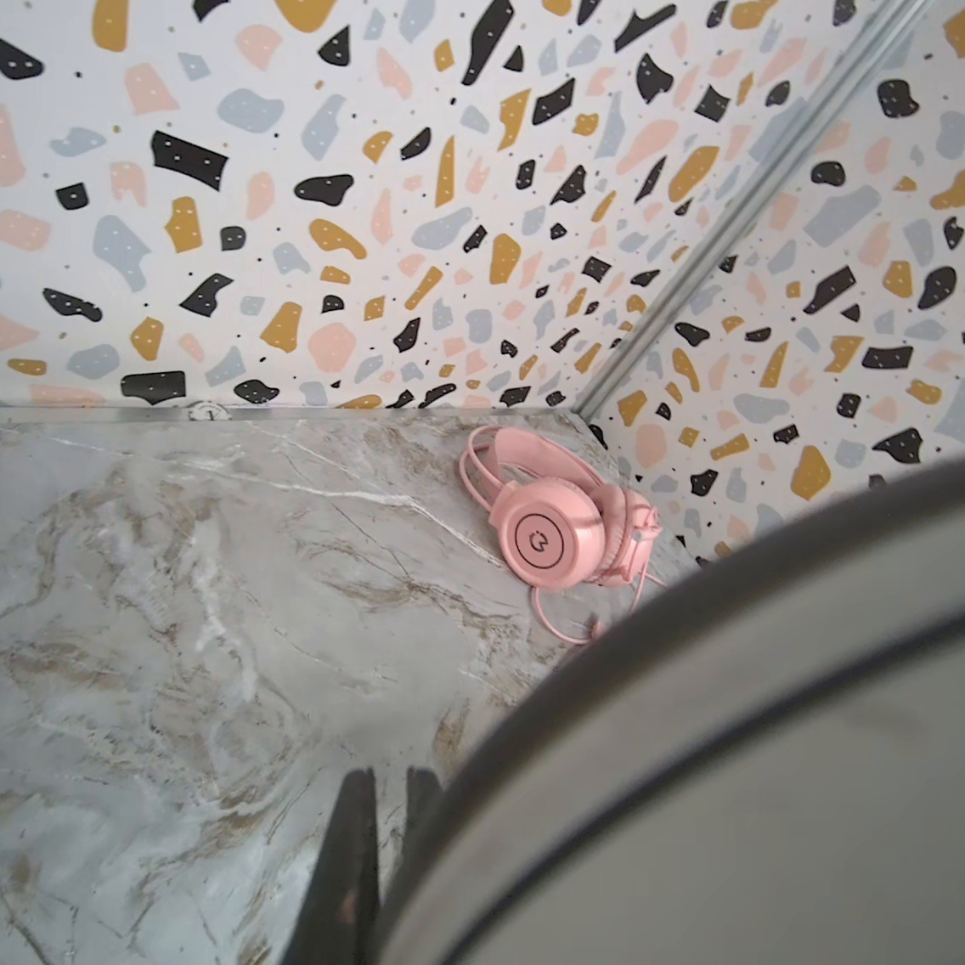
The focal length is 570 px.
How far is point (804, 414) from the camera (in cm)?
72.2
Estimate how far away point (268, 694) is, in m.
0.392
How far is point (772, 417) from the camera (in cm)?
74.9
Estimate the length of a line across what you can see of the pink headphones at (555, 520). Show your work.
Real size: about 14.3 cm
Endpoints: (502, 553), (615, 485)
Size in pixels = sqrt((615 - 502)^2 + (553 - 485)^2) = 132 px
